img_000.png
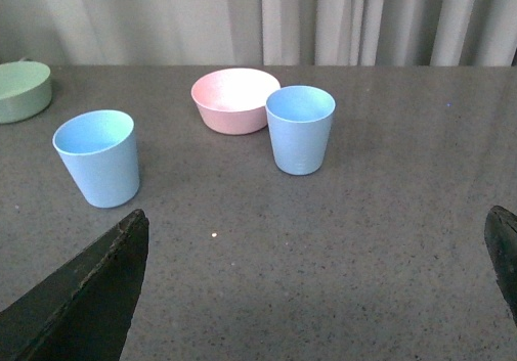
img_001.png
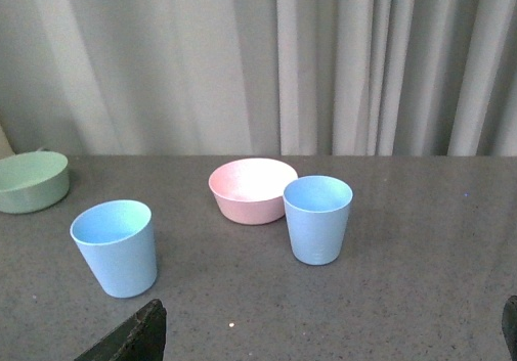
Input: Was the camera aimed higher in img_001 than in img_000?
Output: Yes.
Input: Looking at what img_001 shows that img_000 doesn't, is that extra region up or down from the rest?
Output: Up.
